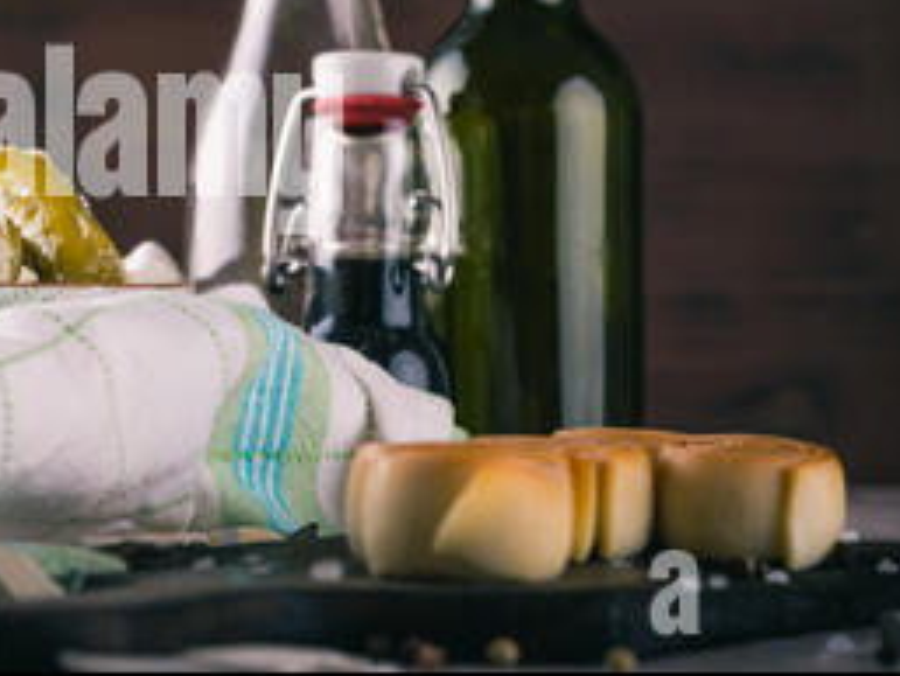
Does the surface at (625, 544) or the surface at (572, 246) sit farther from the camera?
the surface at (572, 246)
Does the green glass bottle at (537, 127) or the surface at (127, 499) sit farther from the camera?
the green glass bottle at (537, 127)
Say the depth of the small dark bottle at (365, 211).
approximately 41.0 inches
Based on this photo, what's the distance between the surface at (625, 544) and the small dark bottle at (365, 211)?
approximately 6.9 inches
